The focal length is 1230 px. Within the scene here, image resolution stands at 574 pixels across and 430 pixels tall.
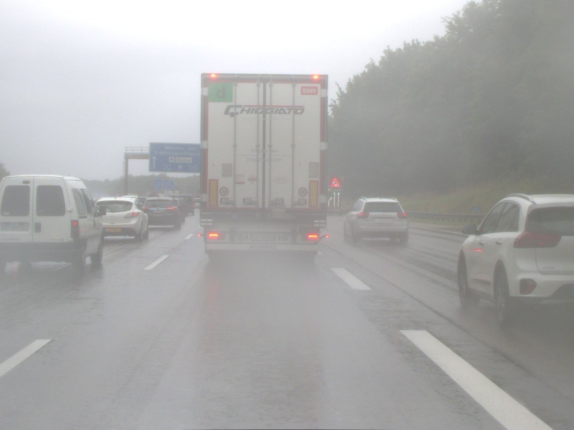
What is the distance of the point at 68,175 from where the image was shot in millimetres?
22976

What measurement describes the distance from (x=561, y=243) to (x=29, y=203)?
12.9 metres

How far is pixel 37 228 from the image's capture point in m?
22.8

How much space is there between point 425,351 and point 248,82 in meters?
13.5

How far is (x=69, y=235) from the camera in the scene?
23.0 metres

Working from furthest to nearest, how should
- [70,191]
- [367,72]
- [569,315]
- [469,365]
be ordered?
1. [367,72]
2. [70,191]
3. [569,315]
4. [469,365]

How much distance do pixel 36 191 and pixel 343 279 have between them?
6.35 m

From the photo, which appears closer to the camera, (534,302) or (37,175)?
(534,302)

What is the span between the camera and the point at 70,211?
23015 millimetres

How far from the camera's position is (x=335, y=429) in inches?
972

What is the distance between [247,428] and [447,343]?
12611mm

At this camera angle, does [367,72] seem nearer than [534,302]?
No

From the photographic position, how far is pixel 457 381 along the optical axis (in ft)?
34.1

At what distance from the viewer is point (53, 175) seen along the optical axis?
75.7 feet

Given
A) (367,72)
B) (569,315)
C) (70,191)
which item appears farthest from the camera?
(367,72)

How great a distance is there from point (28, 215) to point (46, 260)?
1010 millimetres

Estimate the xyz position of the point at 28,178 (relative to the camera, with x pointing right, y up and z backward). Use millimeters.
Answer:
(-4855, 679, -23045)

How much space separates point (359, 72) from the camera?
974 inches

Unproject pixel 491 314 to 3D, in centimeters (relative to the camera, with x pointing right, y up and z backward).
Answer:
(211, -102, -1270)

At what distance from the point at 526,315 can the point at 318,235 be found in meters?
12.5

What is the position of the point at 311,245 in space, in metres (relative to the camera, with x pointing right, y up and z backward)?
(0.50, -0.61, -24.97)

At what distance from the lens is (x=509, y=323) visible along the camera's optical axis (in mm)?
12558

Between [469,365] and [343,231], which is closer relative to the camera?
[469,365]
